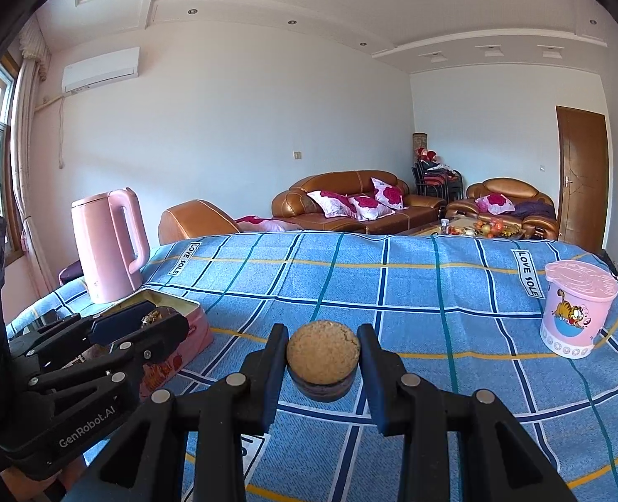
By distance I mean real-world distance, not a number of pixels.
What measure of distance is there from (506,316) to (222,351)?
348 mm

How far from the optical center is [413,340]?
0.240 metres

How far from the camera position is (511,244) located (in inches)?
12.71

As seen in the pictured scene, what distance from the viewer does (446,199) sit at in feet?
10.888

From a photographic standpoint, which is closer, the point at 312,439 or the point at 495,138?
the point at 312,439

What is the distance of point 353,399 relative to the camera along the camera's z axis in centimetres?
18.3

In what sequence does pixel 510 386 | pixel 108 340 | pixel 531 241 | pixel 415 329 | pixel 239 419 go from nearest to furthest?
pixel 239 419 < pixel 108 340 < pixel 510 386 < pixel 415 329 < pixel 531 241

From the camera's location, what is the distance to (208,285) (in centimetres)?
40.9

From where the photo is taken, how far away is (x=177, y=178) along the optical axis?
82.90 inches

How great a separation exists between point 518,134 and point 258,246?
415.7 centimetres

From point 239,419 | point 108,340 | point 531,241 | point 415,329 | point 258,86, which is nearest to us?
point 239,419

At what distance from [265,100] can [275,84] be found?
0.843ft

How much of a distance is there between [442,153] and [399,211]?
6.252ft

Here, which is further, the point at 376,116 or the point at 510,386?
the point at 376,116

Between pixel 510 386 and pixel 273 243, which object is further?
pixel 273 243

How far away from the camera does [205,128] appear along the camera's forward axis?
2.147 m

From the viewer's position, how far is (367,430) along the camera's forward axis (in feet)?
0.494

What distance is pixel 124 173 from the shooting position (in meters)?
1.790

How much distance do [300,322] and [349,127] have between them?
133.14 inches

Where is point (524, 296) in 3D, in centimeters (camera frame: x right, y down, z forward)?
(29.3, 5.8, 25.2)

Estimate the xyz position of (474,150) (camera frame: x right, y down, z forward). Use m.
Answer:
(2.573, -1.636, 3.187)

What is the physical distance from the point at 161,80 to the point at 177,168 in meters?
0.958

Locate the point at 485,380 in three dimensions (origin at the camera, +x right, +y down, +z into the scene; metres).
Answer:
(0.157, 0.114, 0.165)
